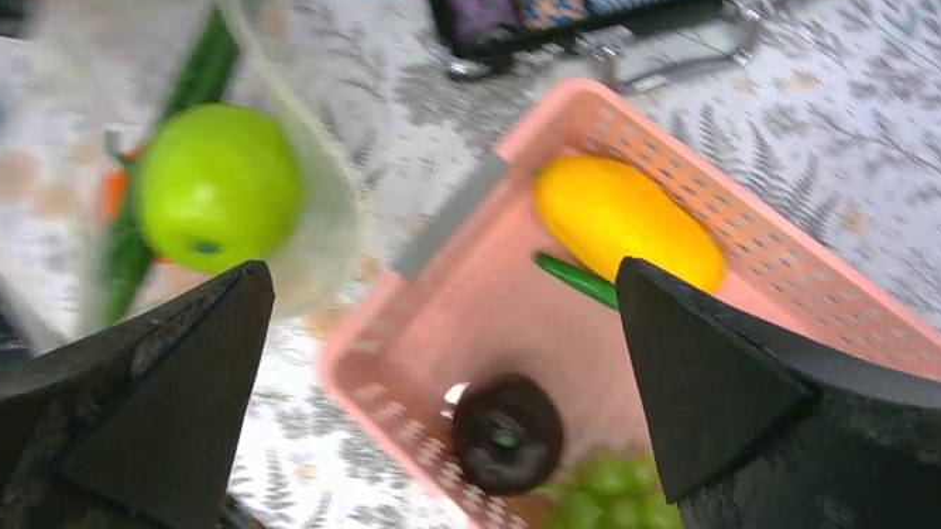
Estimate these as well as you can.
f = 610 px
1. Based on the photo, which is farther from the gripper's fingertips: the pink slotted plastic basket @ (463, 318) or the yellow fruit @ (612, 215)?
pink slotted plastic basket
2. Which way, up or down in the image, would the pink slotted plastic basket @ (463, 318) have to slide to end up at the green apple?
up
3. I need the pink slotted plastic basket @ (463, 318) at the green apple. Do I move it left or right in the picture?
left
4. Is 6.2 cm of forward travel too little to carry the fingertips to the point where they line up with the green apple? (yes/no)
yes
